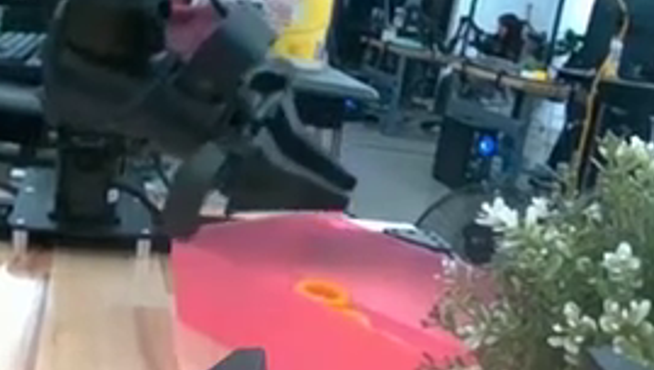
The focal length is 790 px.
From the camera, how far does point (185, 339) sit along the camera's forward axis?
0.576 metres

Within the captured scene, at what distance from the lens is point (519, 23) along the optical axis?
546.6 centimetres

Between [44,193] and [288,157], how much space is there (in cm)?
35.8

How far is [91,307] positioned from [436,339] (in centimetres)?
27.6

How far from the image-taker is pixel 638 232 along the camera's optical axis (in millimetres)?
305

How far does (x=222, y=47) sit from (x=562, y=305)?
0.286 m

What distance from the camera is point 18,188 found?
836mm

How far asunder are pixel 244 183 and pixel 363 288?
243 millimetres

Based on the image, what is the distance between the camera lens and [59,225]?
712 millimetres

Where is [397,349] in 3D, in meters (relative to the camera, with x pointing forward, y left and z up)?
(0.478, -0.043, -0.101)

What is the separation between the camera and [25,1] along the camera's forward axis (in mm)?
3175

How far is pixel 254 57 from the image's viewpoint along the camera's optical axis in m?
0.514

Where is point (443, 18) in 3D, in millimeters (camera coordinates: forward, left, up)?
(5620, -823, 1157)

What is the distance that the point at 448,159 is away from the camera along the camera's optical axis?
5.317 meters

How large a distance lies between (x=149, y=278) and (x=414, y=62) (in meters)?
5.192

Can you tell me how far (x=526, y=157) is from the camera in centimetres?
516.3

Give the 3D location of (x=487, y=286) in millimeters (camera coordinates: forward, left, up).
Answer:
(346, -71, -45)
